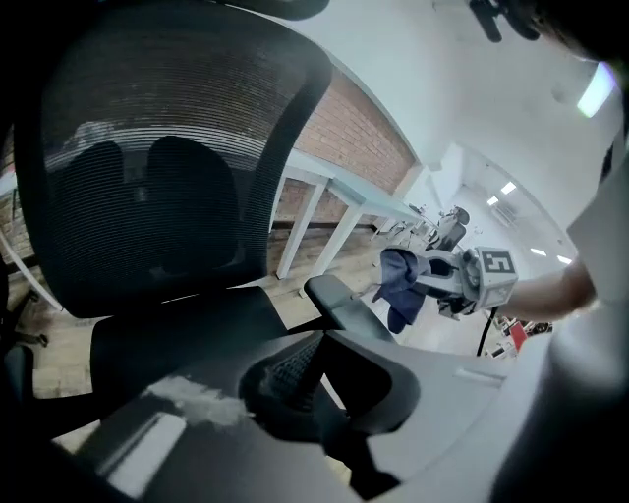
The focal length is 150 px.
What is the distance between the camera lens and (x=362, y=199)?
0.524 meters

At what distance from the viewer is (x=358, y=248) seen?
6.079 ft

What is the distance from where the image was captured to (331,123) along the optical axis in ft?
2.877

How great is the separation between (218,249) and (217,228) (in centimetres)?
3.9

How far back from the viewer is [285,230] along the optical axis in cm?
144.9

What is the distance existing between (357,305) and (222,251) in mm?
255

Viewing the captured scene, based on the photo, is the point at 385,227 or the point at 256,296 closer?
the point at 256,296

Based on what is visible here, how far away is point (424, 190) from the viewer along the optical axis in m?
2.289

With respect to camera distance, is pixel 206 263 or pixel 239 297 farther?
pixel 239 297

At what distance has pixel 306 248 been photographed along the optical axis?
1400mm

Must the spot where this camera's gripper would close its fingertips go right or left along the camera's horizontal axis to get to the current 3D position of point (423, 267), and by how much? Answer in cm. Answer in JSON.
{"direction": "right", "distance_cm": 14.9}

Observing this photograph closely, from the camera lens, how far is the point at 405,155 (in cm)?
159.4

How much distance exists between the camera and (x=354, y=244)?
1.896 meters

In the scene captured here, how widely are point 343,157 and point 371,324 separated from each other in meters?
1.413

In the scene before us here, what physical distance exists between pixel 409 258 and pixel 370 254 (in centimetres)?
173.1

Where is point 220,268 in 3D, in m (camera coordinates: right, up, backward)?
(-0.192, -0.019, -0.254)

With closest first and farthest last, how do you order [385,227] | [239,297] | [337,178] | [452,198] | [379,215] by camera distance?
[239,297], [337,178], [379,215], [385,227], [452,198]

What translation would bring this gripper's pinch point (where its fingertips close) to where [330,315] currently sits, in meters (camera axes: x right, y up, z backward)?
(0.008, -0.034, -0.109)

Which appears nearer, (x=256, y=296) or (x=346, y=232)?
(x=256, y=296)

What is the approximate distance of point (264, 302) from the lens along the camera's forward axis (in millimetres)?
369

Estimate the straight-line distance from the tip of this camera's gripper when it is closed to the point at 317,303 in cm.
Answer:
12.3

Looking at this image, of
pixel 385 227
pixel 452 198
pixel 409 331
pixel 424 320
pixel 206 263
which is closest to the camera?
pixel 206 263

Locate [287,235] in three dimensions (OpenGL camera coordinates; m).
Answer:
(-0.318, 0.232, -1.411)

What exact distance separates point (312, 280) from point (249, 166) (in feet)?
0.685

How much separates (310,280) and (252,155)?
0.220 m

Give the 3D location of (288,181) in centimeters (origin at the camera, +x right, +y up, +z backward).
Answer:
(-24.6, 60.6, -106.0)

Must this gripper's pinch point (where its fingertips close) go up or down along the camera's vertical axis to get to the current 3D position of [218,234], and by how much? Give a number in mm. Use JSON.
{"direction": "up", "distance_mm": 94}
